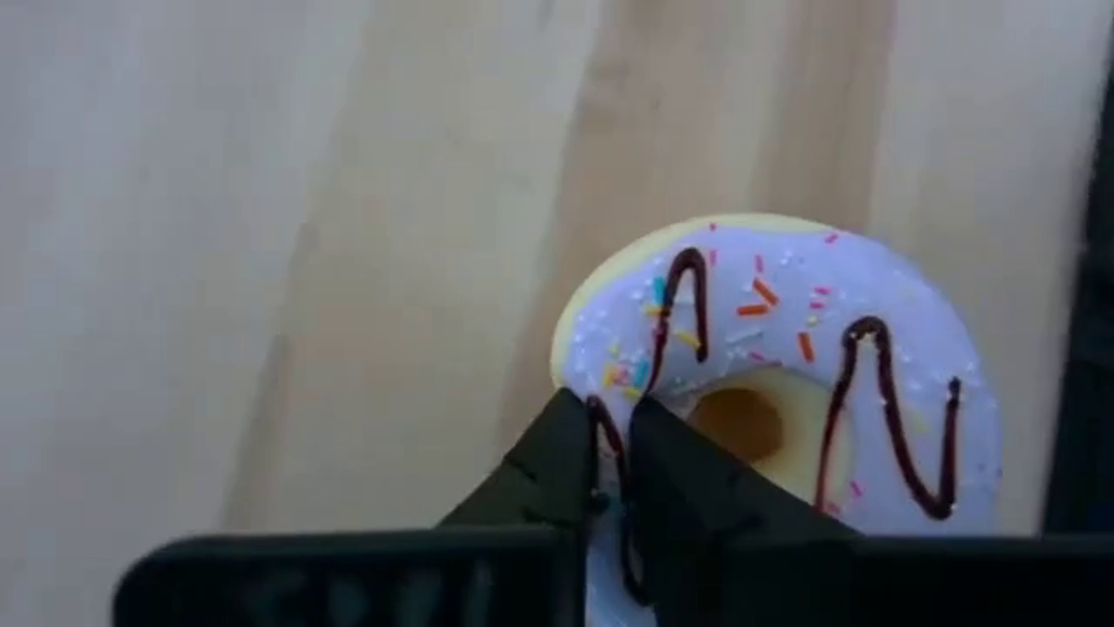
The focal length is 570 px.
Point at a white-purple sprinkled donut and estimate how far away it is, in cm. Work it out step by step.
Pixel: (759, 303)
Edges: (587, 280), (999, 435)
Size in pixels = sqrt((999 - 587)^2 + (435 - 280)^2) = 440 px
Real size ≈ 8.0 cm
Depth = focal length * real size / size in pixels = 570 * 8.0 / 440 = 10.4 cm
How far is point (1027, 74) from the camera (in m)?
0.146
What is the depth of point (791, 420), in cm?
10.7
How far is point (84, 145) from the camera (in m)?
0.102
